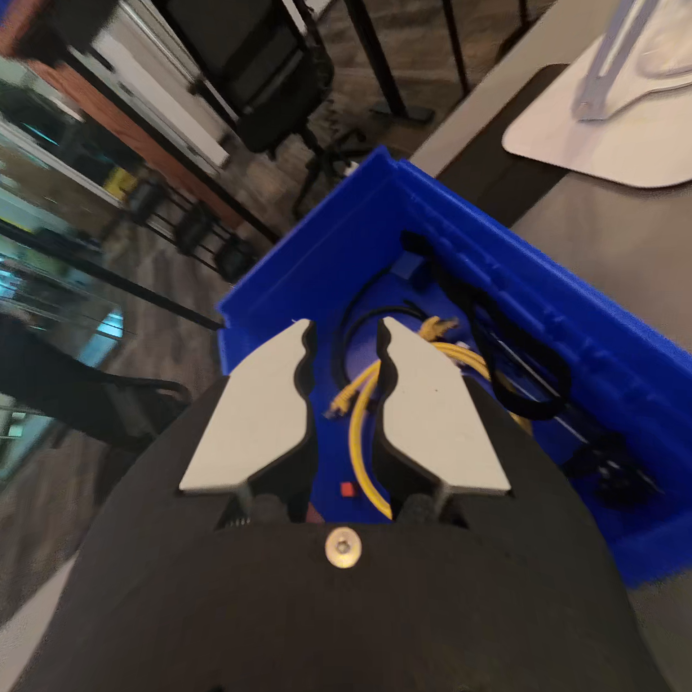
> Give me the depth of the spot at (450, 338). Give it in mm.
Close to 250 mm.
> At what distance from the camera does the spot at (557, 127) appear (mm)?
Depth: 263 mm.
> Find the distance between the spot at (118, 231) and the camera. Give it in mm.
It's 4339 mm away.
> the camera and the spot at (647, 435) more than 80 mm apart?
yes
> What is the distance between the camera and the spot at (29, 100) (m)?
Around 2.507 m.
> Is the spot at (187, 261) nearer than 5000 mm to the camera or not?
yes
